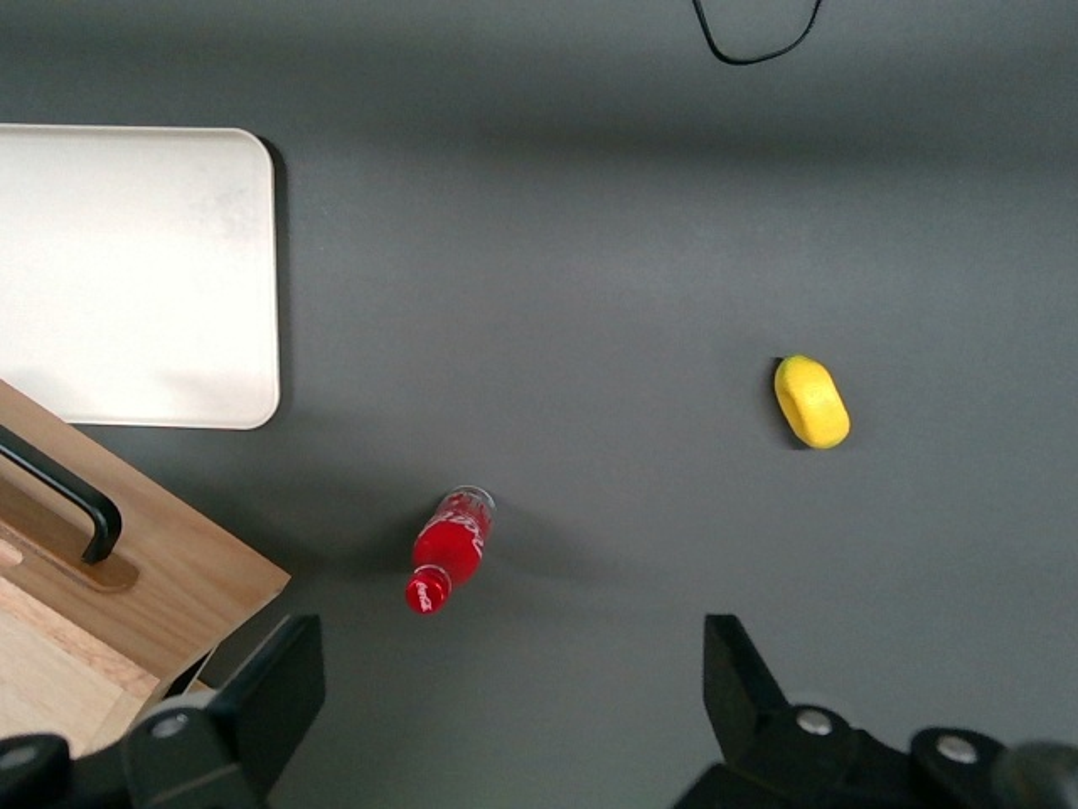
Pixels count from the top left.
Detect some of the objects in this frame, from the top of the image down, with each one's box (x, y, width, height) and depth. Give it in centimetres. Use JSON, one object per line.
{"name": "white tray", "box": [0, 125, 280, 303], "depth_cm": 59.4}
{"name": "yellow lemon", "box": [775, 356, 76, 92], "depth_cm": 54.3}
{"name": "wooden box", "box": [0, 381, 288, 374], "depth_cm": 31.3}
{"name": "red soda bottle", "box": [406, 485, 89, 130], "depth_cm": 48.1}

